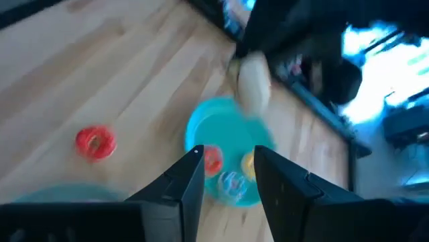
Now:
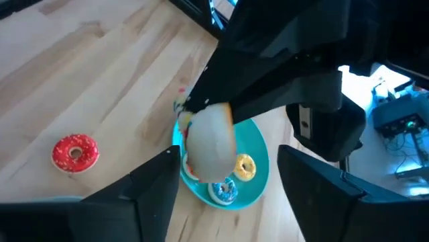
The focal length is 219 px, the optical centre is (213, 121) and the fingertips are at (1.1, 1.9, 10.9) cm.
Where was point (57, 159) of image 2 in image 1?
[79, 146]
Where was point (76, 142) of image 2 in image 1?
[96, 132]
